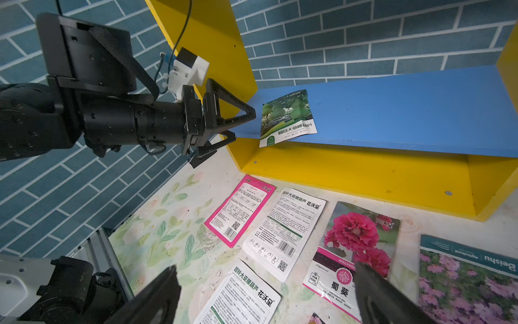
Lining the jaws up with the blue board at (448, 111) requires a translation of 11.0 inches right and 1.4 inches up.
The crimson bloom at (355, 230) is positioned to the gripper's right.
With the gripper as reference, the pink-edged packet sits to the left.
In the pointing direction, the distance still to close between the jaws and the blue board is 8.7 inches.
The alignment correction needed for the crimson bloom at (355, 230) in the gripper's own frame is 6.9 inches right and 6.5 inches down.
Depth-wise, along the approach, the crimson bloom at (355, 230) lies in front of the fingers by 7.8 inches.
